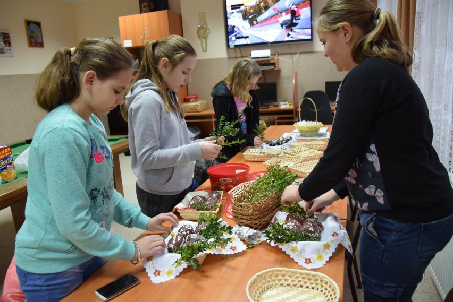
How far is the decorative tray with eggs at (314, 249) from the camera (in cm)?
119.4
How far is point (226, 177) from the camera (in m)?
1.824
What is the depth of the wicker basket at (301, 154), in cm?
235.2
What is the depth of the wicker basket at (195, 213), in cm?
151.9
